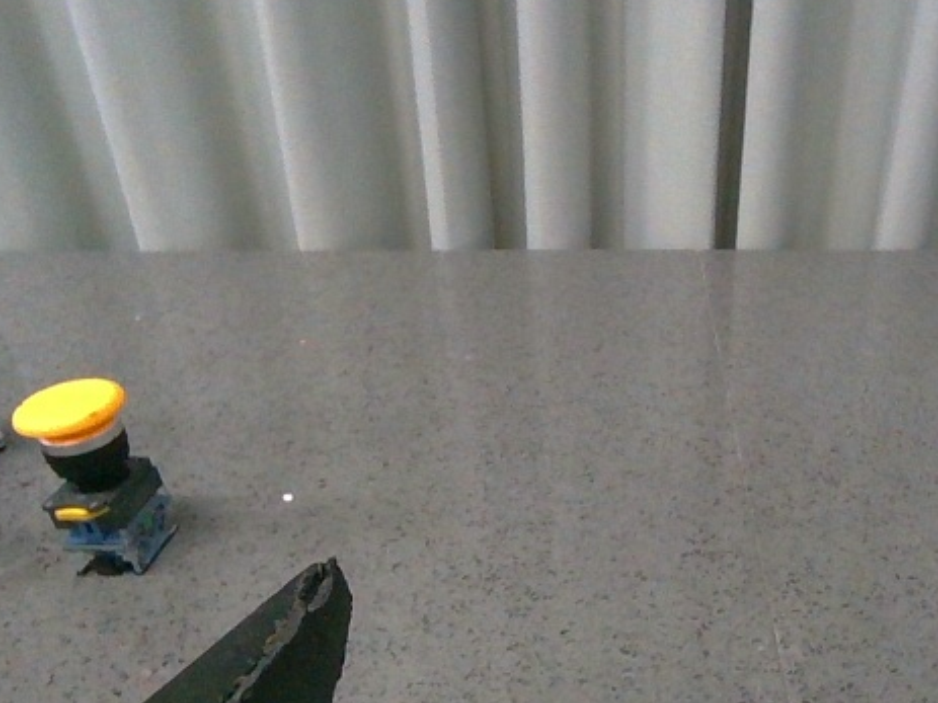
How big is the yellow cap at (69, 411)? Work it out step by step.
Physical size ≈ 3.6 cm
Endpoints: (15, 411), (118, 411)
Size in the image = 118 - 15 = 103 px
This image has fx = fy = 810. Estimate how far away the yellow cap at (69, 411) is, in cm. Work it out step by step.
Distance = focal length × physical size / size in the image = 810 × 3.6 / 103 = 28.3 cm
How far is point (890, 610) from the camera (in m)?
0.309
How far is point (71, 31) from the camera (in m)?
0.618
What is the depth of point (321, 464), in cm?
39.9
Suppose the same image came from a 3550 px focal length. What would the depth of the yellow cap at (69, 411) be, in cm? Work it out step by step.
Distance = focal length × physical size / size in the image = 3550 × 3.6 / 103 = 124.1 cm
